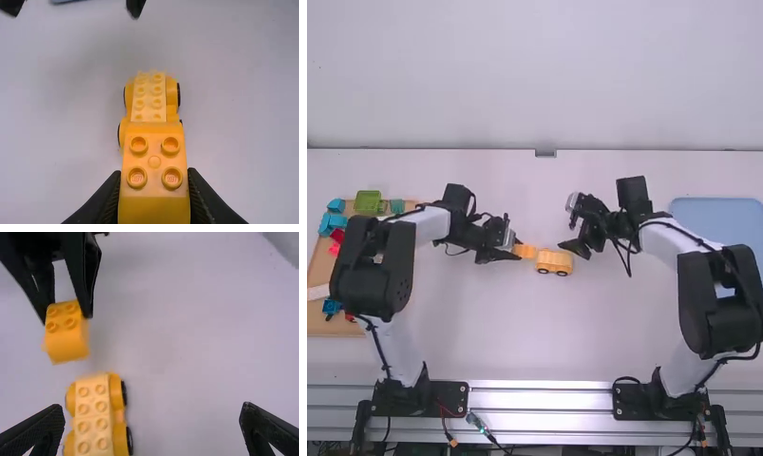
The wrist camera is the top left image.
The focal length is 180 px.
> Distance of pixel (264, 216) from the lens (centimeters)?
It's 14.6cm away.
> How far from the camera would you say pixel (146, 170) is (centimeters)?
Somewhere near 8.9cm.
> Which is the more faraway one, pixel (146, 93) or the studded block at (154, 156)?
The farther one is pixel (146, 93).
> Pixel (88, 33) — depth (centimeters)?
Estimated at 31.9cm.
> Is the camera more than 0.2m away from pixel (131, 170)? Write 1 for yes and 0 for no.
0
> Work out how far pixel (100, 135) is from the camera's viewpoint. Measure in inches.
Around 8.0in.
